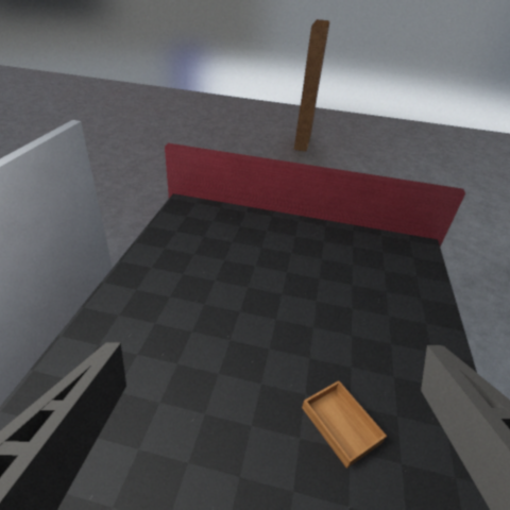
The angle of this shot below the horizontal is 38 deg.
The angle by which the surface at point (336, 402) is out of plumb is 90 deg.
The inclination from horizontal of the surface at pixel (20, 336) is 90 deg.
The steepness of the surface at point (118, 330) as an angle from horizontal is 0 deg.
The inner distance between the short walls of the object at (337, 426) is 7.6 cm.
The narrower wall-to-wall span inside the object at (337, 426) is 5.1 cm.
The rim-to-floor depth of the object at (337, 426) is 1.4 cm.
